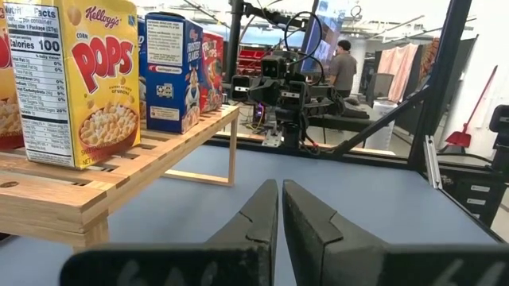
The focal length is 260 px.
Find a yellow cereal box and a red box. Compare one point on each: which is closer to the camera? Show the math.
Yellow cereal box: pixel (73, 36), depth ≈ 15.3 cm
Red box: pixel (211, 88), depth ≈ 39.0 cm
Depths: 15.3 < 39.0
Answer: yellow cereal box
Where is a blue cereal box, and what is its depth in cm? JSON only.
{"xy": [173, 35], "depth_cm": 25.3}
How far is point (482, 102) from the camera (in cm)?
346.1
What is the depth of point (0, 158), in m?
0.18
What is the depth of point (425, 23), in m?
4.14
